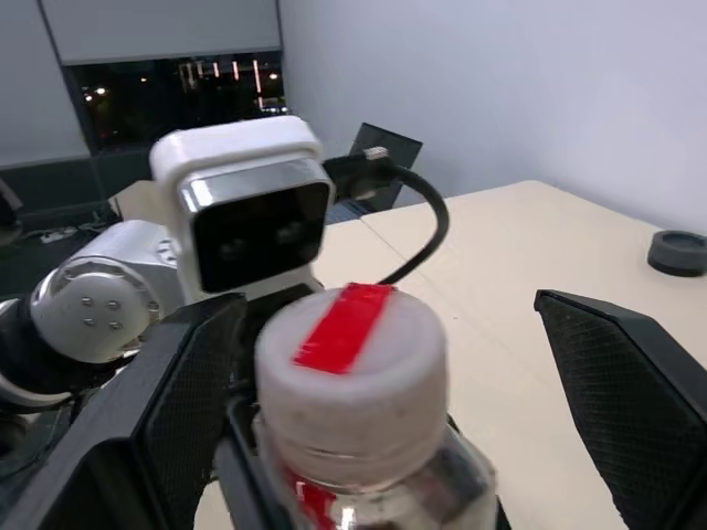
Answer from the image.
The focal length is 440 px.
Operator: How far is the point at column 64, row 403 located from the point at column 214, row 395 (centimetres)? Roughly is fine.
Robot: 21 cm
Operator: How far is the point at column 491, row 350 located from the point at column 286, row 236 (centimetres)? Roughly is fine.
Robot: 35 cm
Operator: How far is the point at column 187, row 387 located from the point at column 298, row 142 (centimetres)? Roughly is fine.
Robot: 8 cm
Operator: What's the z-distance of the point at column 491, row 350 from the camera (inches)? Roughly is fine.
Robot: 17 in
